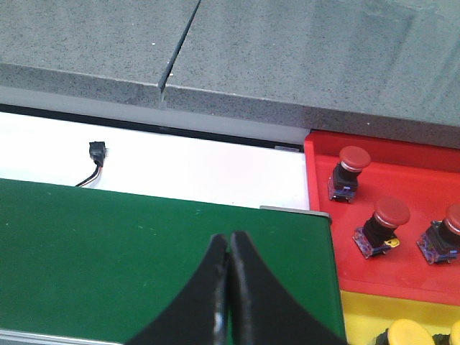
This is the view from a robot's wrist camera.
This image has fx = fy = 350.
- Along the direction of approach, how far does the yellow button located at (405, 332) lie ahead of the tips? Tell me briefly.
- 5.2 inches along the approach axis.
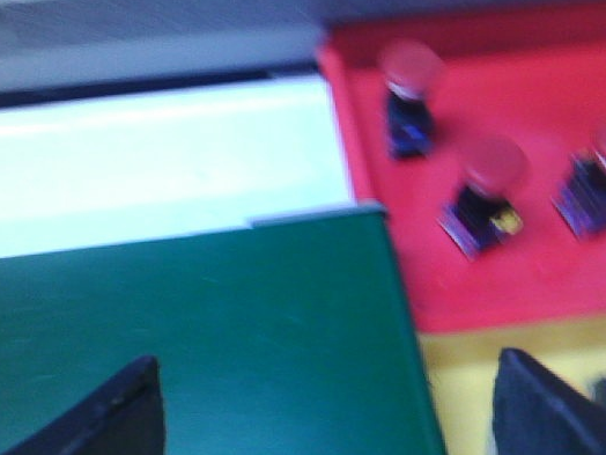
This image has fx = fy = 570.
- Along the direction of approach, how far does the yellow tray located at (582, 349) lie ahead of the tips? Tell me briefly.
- 8.1 inches along the approach axis.
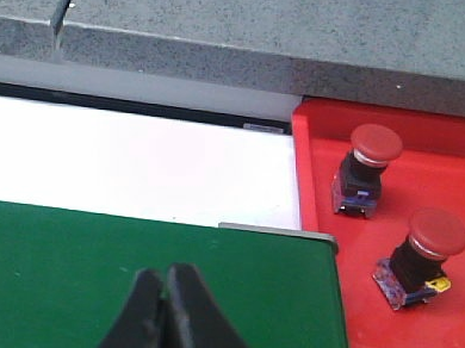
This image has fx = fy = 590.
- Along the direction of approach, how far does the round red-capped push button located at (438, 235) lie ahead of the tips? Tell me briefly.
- 9.6 inches along the approach axis.
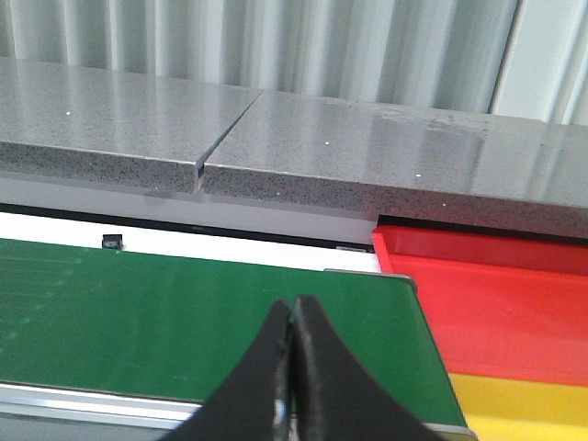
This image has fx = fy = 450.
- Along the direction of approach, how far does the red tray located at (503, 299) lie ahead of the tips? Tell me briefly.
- 13.1 inches along the approach axis.
